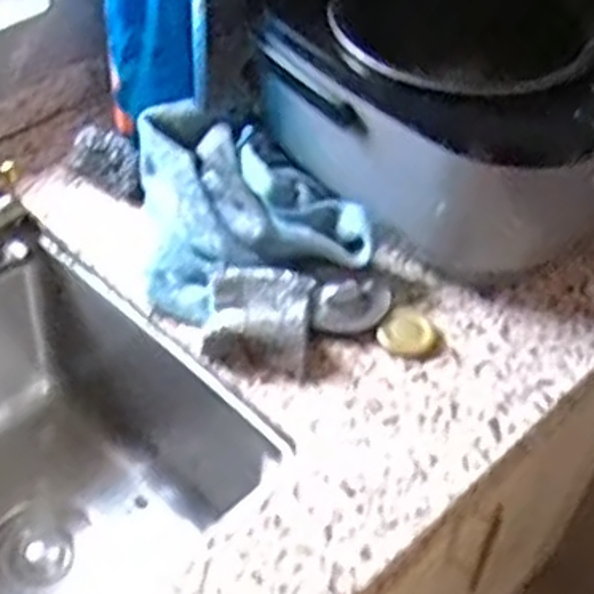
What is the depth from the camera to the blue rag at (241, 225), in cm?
86.0
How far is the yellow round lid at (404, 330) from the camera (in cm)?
80.6
